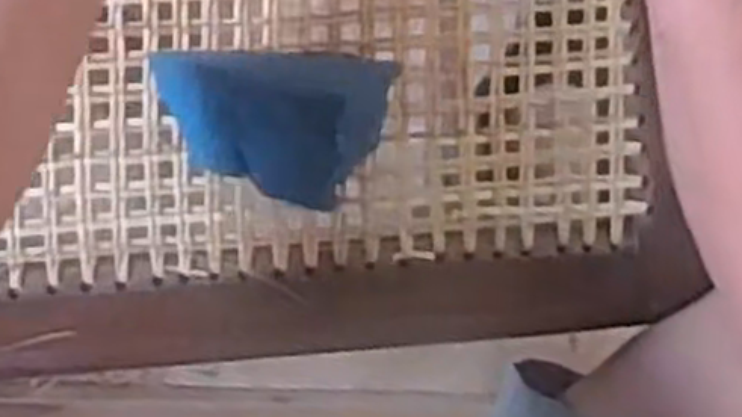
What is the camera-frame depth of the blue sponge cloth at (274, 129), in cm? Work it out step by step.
Edges: (149, 67), (401, 71)
True span across the view ≈ 11.2 cm
Span in pixels = √((401 - 149)² + (71 - 67)²) = 252 px
Focal length ≈ 1120 px
Distance from the camera = focal length × true span / span in pixels = 1120 × 11.2 / 252 = 49.8 cm
